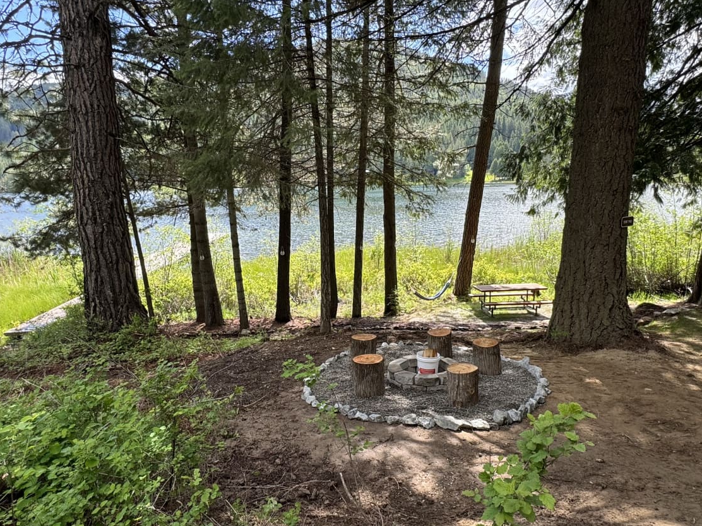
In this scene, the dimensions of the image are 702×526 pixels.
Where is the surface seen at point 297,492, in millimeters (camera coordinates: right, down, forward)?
(-280, 1202, 2051)

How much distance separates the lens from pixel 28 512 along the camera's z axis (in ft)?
5.01

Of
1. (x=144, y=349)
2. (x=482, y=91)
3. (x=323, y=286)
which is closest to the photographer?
(x=144, y=349)

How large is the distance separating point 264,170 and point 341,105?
137cm

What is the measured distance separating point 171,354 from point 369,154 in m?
4.01

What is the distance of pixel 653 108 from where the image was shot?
5471mm

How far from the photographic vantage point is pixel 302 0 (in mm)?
4083

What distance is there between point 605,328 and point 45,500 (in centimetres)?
462

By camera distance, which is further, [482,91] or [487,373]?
[482,91]

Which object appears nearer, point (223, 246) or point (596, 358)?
point (596, 358)

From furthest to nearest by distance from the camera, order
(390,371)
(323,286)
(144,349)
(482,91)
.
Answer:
(482,91), (323,286), (144,349), (390,371)

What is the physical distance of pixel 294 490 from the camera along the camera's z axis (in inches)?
81.4

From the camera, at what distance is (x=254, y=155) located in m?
4.54

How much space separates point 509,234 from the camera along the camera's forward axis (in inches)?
530

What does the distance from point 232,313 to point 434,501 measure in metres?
7.18

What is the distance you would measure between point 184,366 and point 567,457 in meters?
3.20

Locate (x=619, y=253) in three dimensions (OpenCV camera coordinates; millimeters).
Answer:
(2754, -100, 4008)

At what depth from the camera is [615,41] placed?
148 inches

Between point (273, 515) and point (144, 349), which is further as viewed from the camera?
point (144, 349)

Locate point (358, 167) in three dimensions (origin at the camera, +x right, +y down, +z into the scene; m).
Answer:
(0.11, -1.44, 5.89)

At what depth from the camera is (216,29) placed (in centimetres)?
380

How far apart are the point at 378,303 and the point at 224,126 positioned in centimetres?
527

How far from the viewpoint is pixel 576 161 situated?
161 inches
